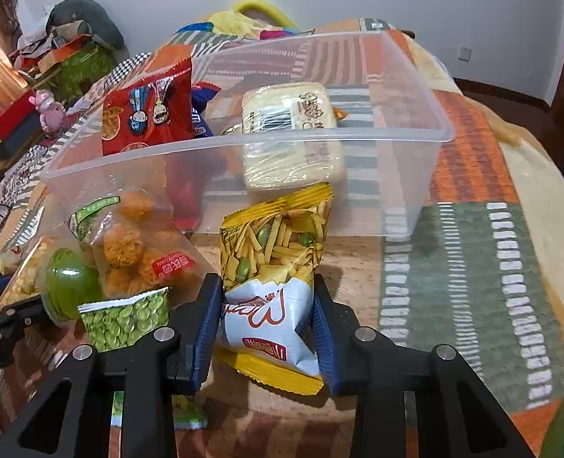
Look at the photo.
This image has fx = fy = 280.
Prompt: Depth difference? the spot at (216,298) vs. the spot at (144,352). Measure in m. Number only.
Response: 0.033

Prompt: Depth to the spot at (114,306), please. Measure in m. Number only.
Response: 0.114

Prompt: How do the spot at (418,65) and the spot at (159,223) compare, which is closer to the camera?
Response: spot at (159,223)

Prompt: How far away does the spot at (184,177) sit from the point where this was shot in m? Number only.
Response: 0.129

Prompt: Say the depth of the spot at (436,208). Measure in m. Number only.
Response: 0.146

Prompt: How distant is the spot at (216,298) from the spot at (114,306) in m? Number only.
Response: 0.060

